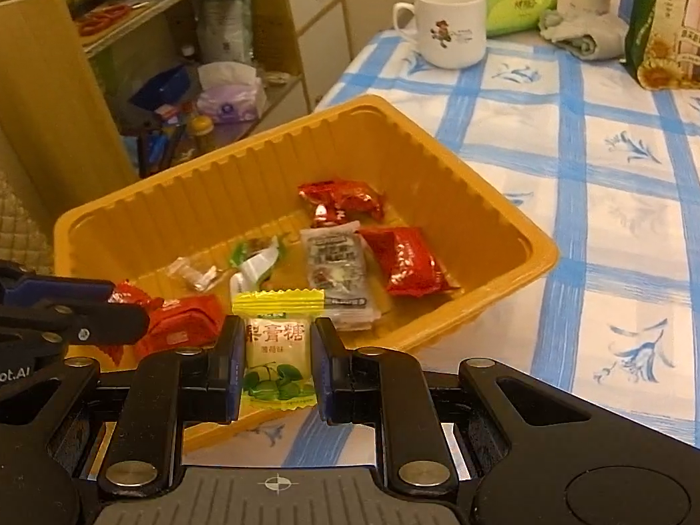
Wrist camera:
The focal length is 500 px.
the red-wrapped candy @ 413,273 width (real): 3.5 cm
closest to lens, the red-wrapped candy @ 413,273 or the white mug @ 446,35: The red-wrapped candy
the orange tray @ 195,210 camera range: 37.9 cm
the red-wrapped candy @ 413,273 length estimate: 4.9 cm
